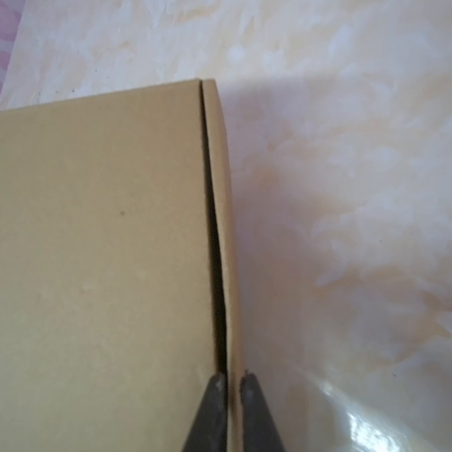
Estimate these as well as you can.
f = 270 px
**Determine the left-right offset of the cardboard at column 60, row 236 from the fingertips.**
Left by 2.9 in

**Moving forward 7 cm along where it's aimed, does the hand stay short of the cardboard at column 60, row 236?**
Nope

